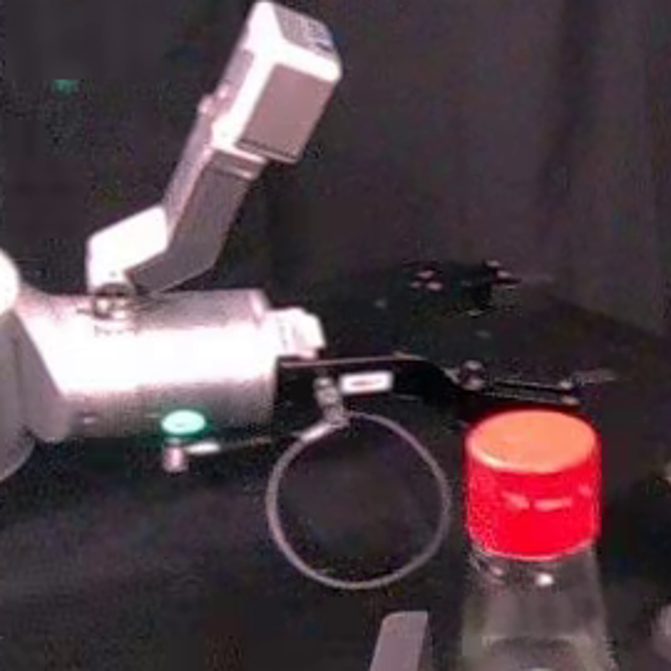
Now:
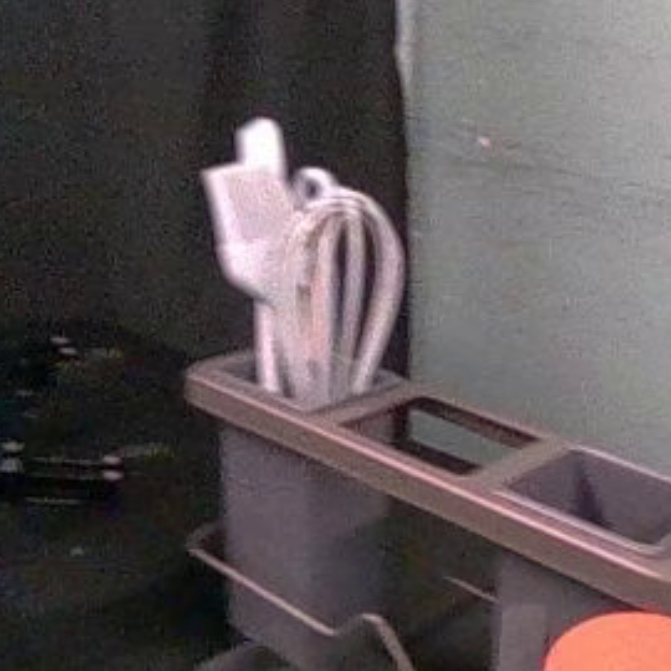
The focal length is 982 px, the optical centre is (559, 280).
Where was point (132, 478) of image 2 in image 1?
[587, 404]
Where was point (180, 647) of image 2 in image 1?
[630, 586]
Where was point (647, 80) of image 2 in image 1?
out of view
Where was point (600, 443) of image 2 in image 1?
out of view
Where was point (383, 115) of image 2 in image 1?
out of view
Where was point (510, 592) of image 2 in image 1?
out of view
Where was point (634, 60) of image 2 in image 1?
out of view
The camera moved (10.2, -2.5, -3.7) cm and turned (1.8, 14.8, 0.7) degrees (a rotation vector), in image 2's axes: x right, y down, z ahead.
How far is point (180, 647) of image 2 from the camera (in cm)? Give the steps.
Same point in image 1: (630, 586)
Lens distortion: small
Without the rotation = (630, 586) rotated by (-1.8, -14.8, -0.7) degrees = (378, 626)
Shift in x = 378 − 180 = 198 px
Pixels from centre = 378 − 559 = -181 px
Depth = (focal length × move right − pixels from centre × move ahead) / shift = (982 × 10.2 − (-181) × (-3.7)) / 198 = (10016.4 − 669.7) / 198 = 9346.7 / 198 = 47.2 cm
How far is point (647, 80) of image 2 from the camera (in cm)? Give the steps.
Same point in image 1: out of view, so can't triangulate
Depth ≈ 88.7 cm
